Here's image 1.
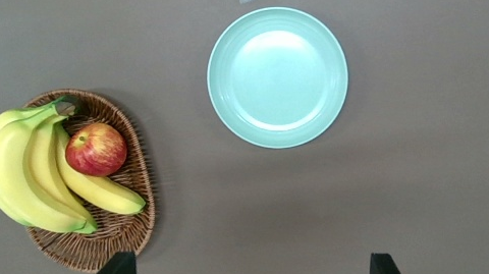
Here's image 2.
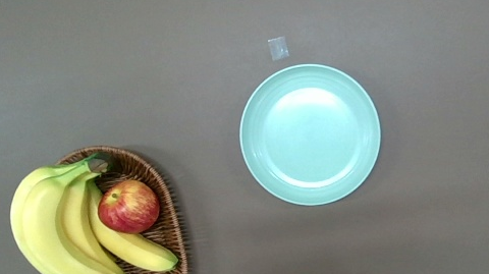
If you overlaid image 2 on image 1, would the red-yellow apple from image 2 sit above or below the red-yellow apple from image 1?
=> Below.
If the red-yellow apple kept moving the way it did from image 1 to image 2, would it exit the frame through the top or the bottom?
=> The bottom.
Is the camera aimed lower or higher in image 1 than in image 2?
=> Lower.
